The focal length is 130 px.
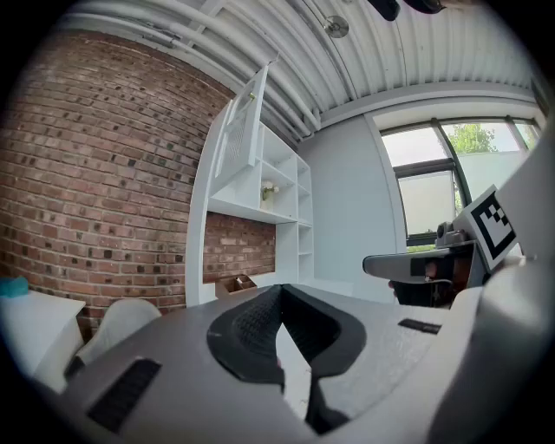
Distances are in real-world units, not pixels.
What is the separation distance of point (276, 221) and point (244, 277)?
496 mm

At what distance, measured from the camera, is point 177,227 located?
62.8 centimetres

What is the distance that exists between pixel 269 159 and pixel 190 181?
75.3 cm

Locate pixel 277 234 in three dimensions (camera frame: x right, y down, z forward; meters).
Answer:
(-0.006, 0.125, 1.137)

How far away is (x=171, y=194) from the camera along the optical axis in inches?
24.10

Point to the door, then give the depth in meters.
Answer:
[245, 130], 0.346 meters

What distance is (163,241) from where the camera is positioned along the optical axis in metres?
0.560

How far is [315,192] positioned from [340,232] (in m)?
0.602

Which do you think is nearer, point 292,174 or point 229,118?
point 229,118

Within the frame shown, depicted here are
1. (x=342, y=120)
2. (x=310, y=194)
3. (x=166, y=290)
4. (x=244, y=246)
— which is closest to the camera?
(x=166, y=290)

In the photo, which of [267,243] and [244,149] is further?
[267,243]

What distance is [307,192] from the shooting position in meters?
1.247

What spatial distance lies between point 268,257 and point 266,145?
99.1 centimetres

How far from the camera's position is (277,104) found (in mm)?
1170

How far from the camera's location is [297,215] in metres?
1.032

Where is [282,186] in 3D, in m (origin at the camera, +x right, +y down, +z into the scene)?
(0.033, -0.297, 1.136)

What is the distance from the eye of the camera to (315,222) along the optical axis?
5.060 ft

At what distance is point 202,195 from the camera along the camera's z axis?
512 mm
